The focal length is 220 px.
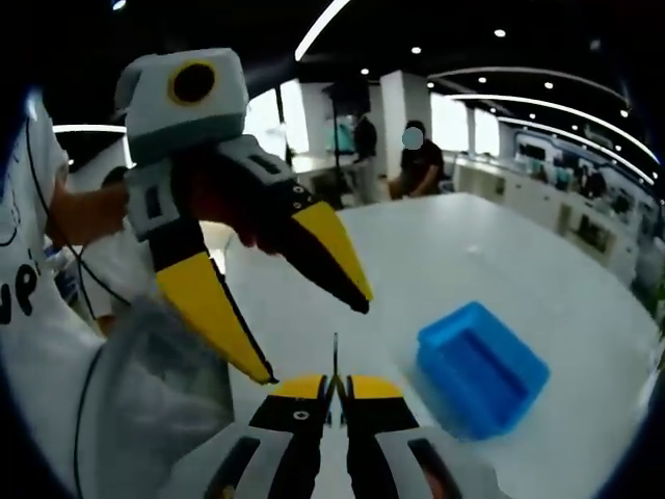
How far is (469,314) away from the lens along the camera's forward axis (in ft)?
0.915

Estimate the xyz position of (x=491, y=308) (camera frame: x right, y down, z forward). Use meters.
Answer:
(0.290, 0.077, 0.326)

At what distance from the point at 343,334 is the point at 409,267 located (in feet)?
0.736

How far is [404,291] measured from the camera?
396 millimetres

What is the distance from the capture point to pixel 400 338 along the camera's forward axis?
0.306 metres

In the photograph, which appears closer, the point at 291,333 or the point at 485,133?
the point at 291,333

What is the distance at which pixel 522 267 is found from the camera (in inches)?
16.28

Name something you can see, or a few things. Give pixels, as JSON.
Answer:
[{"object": "thin metal tweezers", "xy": [335, 359]}]

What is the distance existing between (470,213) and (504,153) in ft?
18.227

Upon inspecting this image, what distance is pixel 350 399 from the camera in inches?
3.07

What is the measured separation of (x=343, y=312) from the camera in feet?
1.198

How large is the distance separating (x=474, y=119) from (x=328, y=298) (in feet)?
19.709

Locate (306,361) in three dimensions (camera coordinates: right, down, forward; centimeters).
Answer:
(-4.1, 13.3, 28.7)

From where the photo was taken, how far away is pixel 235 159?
9.7 centimetres

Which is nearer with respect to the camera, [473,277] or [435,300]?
[435,300]

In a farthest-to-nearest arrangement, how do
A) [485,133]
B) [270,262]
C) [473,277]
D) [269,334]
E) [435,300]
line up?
[485,133] > [270,262] > [473,277] > [435,300] > [269,334]

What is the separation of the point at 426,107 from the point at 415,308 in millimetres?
4167

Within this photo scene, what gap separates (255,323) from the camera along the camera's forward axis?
35.4 cm
